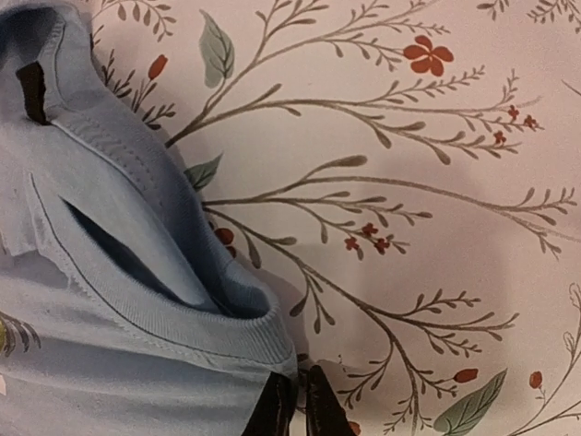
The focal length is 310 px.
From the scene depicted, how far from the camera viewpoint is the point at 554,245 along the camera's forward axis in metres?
0.076

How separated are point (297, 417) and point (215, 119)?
0.105 m

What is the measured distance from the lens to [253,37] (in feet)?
0.298

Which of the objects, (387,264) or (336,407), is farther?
(387,264)

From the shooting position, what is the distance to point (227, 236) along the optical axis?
0.317ft

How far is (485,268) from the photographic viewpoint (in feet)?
0.267

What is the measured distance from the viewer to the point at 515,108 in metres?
0.076

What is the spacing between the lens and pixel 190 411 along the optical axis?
10.1cm

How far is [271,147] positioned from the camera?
0.092 m

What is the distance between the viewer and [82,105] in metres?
0.095

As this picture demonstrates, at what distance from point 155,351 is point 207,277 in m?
0.037

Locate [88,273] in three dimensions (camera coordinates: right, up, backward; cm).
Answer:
(-7.3, -2.0, -9.6)

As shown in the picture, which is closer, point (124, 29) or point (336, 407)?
point (336, 407)

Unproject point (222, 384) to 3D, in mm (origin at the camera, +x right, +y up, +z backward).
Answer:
(-24, -58, -97)

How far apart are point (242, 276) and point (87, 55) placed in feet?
0.373

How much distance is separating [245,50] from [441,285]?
0.096 meters

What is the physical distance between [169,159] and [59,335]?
0.102 metres

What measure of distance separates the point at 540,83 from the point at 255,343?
12.3 cm

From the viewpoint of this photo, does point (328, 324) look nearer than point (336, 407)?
No

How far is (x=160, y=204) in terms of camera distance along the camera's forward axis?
0.089 metres

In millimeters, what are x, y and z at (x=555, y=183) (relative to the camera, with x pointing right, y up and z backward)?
(84, 11, -75)
